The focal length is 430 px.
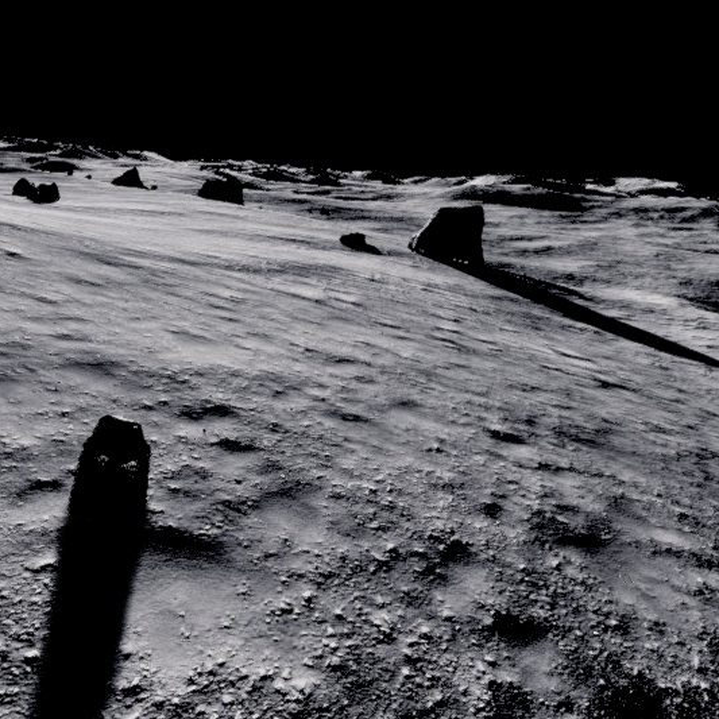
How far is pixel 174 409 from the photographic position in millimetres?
6692

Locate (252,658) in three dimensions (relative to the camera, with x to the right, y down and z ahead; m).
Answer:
(-0.91, 2.52, 3.65)

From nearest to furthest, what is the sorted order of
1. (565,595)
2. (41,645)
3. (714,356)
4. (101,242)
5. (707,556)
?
(41,645)
(565,595)
(707,556)
(101,242)
(714,356)

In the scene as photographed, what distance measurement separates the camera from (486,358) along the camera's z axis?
14472mm

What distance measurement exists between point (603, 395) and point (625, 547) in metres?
8.18

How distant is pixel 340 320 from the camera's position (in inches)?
558

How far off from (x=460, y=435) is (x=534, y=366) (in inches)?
302

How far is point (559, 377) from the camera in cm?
1459

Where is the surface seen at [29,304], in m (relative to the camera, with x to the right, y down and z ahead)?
(-6.81, -1.14, 8.59)

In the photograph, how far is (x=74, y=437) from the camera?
541cm

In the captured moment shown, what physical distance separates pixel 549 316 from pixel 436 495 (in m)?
25.1

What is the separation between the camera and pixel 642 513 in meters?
7.84

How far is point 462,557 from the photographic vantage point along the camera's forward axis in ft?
18.2

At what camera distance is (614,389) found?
49.0 feet

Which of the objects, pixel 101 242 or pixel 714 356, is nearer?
pixel 101 242

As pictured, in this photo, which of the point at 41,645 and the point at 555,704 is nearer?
the point at 41,645

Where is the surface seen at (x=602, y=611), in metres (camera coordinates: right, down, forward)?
(2.94, 3.06, 5.42)

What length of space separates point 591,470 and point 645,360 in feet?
56.1

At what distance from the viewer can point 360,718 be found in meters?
3.51

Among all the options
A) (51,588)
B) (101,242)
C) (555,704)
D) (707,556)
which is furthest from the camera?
(101,242)

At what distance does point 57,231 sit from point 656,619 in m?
21.5

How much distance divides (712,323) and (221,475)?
4539 cm
